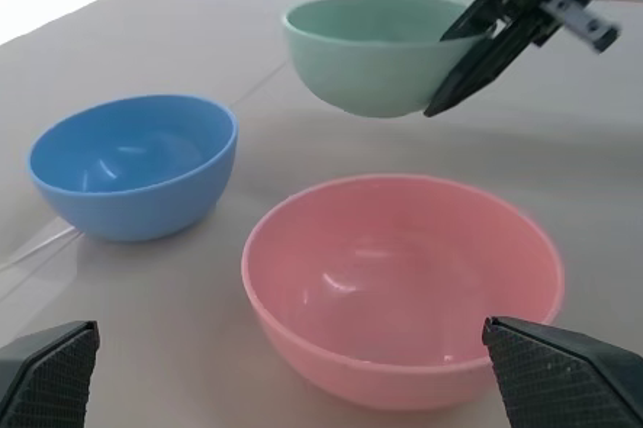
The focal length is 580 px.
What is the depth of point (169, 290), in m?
0.316
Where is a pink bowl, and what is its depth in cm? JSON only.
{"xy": [404, 286], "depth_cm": 29.1}
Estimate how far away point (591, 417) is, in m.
0.072
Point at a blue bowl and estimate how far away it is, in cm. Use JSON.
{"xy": [135, 161], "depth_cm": 41.3}
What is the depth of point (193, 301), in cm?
30.6
